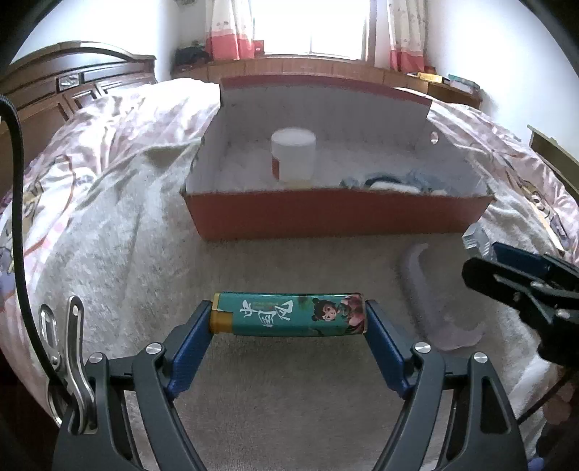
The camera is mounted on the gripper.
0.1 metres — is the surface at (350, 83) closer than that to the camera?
No
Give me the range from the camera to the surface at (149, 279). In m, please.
0.140 metres
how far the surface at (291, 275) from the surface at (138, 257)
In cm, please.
12.3 centimetres
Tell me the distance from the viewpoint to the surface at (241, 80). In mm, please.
197 millimetres
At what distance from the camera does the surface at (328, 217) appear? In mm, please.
153 millimetres
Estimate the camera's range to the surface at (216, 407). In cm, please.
9.7 centimetres
